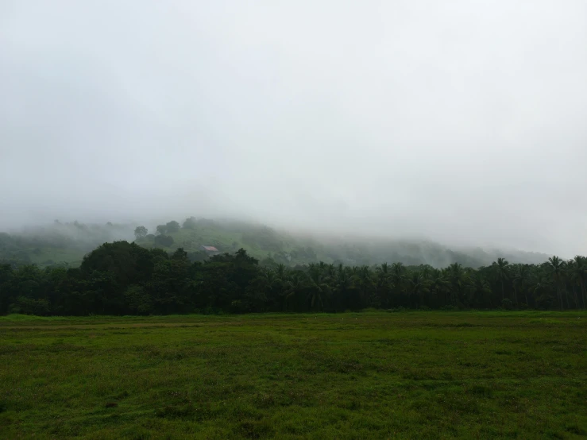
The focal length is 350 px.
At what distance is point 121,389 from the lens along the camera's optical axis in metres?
13.6

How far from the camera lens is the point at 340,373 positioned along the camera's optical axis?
1622 cm

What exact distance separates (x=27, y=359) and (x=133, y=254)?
2422 inches

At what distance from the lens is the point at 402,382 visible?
579 inches

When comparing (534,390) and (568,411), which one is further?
(534,390)

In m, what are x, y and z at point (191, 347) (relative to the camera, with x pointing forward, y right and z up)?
(23.70, -6.96, -8.73)

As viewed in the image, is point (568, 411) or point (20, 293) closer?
point (568, 411)

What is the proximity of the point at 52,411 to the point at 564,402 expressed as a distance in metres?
17.8

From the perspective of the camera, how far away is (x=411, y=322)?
45562 mm

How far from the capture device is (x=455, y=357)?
19844 mm

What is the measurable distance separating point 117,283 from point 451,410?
71880 mm

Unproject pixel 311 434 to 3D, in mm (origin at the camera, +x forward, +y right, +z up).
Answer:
(9766, 515, -6060)

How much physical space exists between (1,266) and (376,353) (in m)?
84.0

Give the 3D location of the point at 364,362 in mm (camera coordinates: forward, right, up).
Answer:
(18297, 3778, -7534)

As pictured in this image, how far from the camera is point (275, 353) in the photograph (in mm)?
21344

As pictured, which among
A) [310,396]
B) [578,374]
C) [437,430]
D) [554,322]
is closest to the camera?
[437,430]

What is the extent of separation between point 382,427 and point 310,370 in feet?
22.2

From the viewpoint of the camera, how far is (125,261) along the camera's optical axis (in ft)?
244

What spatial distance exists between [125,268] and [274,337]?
2191 inches

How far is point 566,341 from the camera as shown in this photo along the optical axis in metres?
25.6

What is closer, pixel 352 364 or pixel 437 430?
pixel 437 430

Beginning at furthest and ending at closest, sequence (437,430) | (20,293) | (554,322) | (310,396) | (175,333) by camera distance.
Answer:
(20,293)
(554,322)
(175,333)
(310,396)
(437,430)

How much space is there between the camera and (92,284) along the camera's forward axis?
6669 cm
